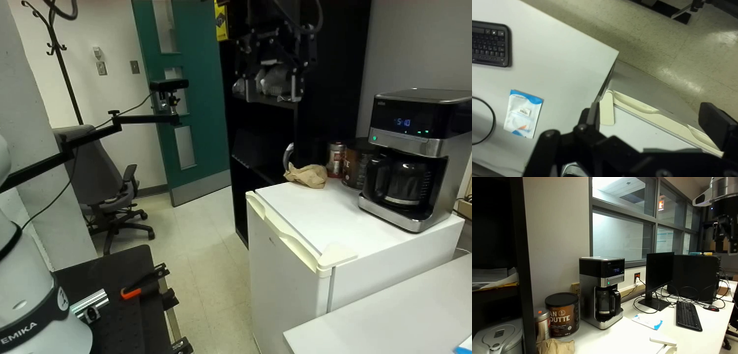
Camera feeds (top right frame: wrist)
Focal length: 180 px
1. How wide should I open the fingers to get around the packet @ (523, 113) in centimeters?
approx. 14.5 cm
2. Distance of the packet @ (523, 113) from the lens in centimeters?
approx. 82.0 cm
